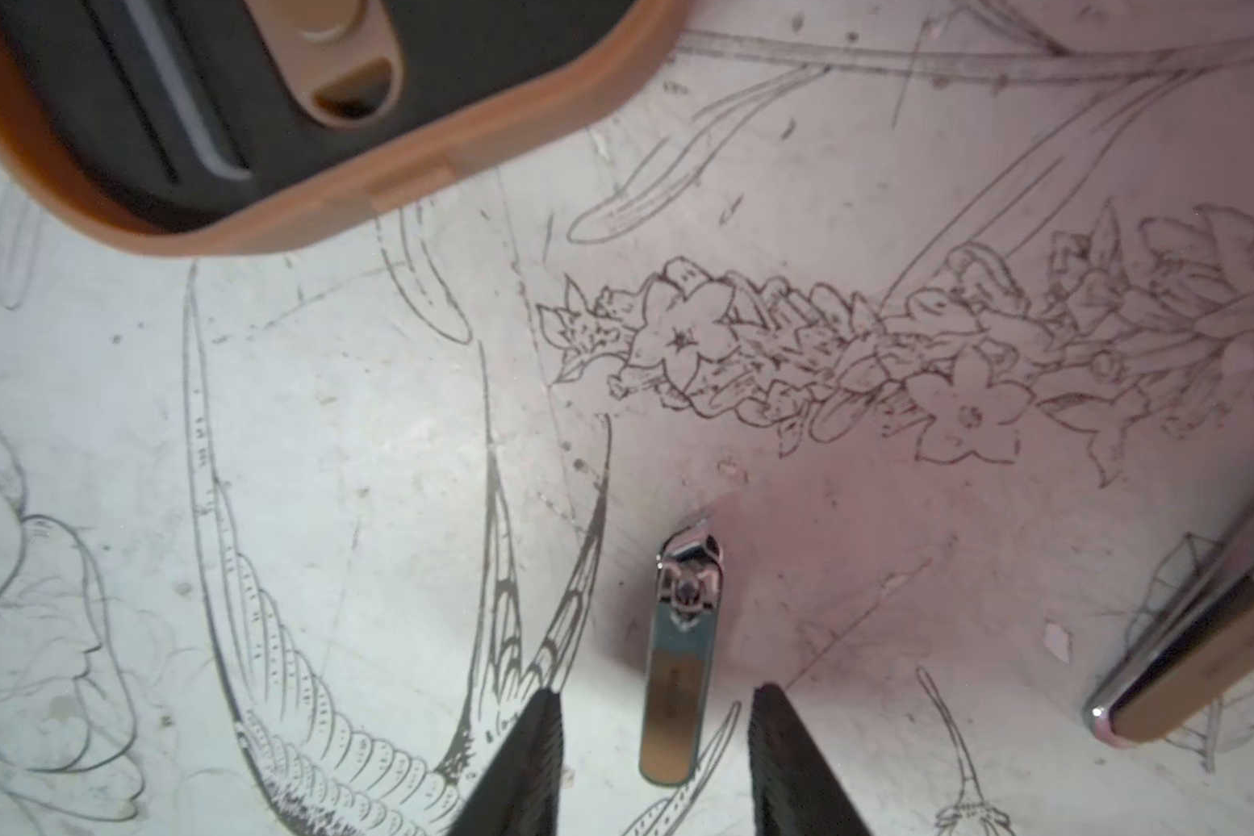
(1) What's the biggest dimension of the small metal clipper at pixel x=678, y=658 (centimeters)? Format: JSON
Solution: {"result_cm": 5}
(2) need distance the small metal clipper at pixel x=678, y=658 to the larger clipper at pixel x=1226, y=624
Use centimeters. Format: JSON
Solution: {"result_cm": 10}
